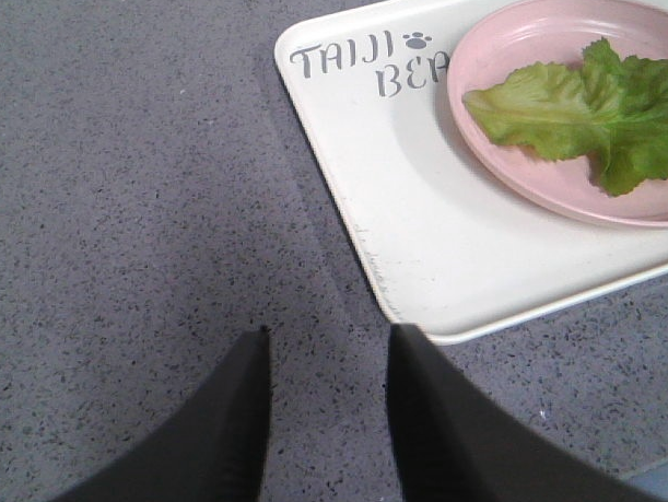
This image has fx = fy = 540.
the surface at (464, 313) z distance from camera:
28.3 cm
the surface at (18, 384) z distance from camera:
26.8 cm
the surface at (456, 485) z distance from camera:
7.1 cm
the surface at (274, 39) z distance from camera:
40.1 cm
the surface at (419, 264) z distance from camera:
29.9 cm
